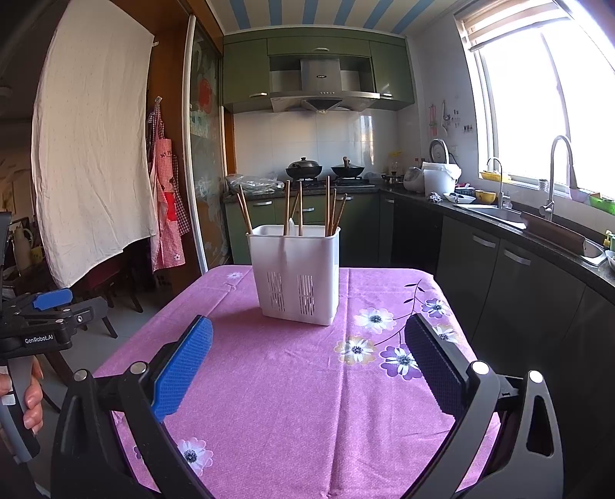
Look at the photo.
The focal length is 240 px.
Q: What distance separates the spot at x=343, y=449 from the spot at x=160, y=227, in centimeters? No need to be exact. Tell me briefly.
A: Looks like 138 cm.
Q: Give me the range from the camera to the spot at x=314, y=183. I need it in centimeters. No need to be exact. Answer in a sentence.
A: The spot at x=314, y=183 sits about 206 cm away.
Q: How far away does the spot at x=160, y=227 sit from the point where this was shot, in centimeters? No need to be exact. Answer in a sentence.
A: Its depth is about 118 cm.
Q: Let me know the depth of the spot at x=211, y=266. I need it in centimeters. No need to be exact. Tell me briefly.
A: 153 cm.
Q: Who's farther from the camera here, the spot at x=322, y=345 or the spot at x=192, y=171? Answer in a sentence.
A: The farther one is the spot at x=192, y=171.
